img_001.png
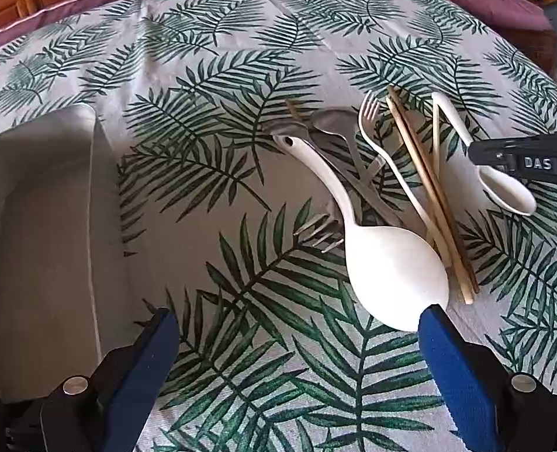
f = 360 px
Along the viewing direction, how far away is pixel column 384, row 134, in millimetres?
272 millimetres
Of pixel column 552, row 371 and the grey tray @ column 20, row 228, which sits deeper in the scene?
The grey tray @ column 20, row 228
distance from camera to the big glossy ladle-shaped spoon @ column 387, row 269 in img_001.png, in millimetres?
165 millimetres
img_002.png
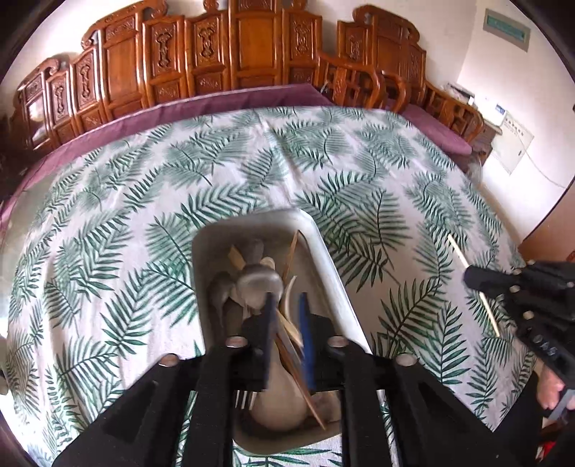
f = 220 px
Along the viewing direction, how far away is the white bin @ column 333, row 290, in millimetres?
196 millimetres
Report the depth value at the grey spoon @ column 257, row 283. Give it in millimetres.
212 millimetres
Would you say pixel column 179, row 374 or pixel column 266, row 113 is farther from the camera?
Pixel column 266, row 113
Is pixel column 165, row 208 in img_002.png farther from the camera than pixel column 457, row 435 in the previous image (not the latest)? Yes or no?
Yes
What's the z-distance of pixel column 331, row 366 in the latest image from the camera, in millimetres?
69 millimetres
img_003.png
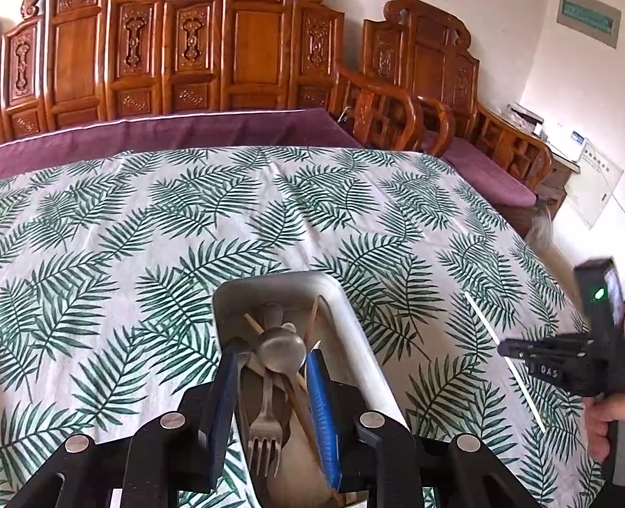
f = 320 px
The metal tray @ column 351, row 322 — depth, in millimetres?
280 millimetres
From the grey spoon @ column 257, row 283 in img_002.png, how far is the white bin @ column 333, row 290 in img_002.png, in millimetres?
73 millimetres
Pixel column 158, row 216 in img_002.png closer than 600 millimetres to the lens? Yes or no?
Yes
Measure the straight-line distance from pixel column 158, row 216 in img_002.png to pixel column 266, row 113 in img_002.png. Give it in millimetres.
367 millimetres
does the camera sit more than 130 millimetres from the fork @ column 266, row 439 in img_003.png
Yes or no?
Yes
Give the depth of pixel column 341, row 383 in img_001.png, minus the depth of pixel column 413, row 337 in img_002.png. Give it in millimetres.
-36 millimetres
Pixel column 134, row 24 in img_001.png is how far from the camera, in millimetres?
412 millimetres
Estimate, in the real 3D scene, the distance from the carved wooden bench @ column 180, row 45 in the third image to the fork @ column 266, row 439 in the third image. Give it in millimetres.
1244 millimetres
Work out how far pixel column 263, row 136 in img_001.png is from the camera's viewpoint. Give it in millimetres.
271 millimetres
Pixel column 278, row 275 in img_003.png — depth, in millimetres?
300 millimetres
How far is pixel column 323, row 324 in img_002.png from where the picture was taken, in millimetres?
91 millimetres
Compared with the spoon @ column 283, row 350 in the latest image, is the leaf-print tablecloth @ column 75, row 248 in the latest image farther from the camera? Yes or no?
Yes
